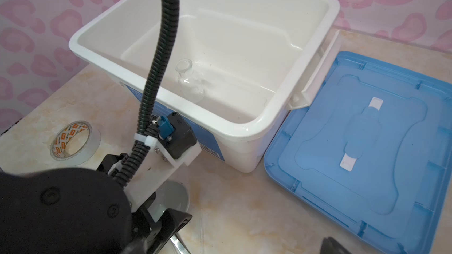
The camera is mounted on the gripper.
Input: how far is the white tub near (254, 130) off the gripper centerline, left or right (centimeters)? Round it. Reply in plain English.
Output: Compared with the fingertips, the white tub near (254, 130) sits off to the side by 2 cm right.
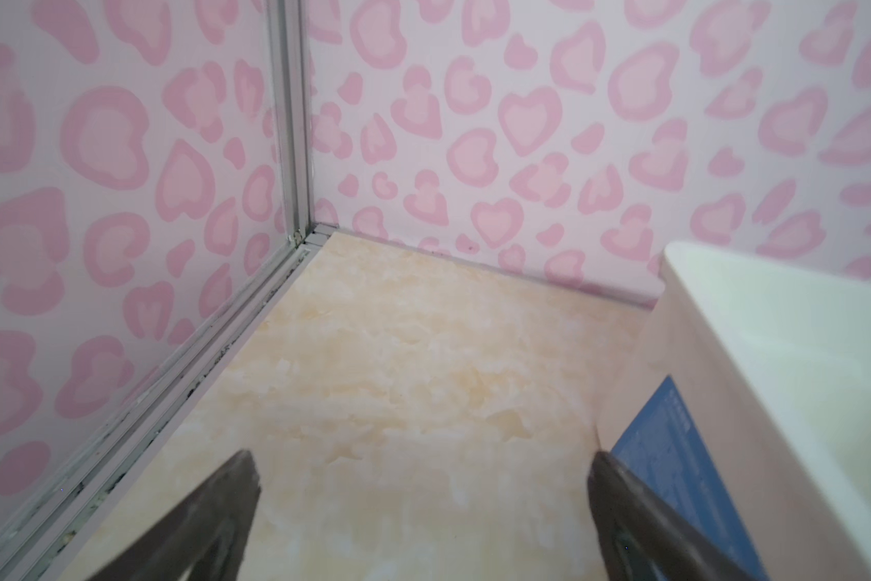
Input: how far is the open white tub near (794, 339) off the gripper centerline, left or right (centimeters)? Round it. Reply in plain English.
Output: Compared with the fingertips, the open white tub near (794, 339) sits off to the side by 28 cm right.
